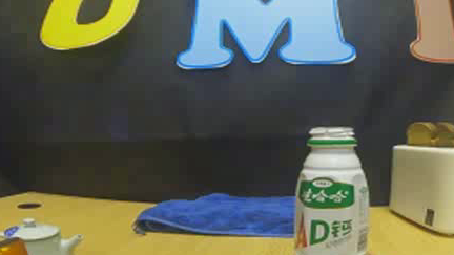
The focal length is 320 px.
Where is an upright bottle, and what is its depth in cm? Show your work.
Location: (331, 220)
Edge pixels: (294, 214), (369, 216)
Span in the image = √((369 − 294)² + (216 − 214)²) = 75 px
Actual span ≈ 6.5 cm
Depth = focal length × actual span ÷ span in the image = 320 × 6.5 ÷ 75 = 27.7 cm
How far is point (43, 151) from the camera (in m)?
0.681
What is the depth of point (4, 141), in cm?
60.9
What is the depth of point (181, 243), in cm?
43.3
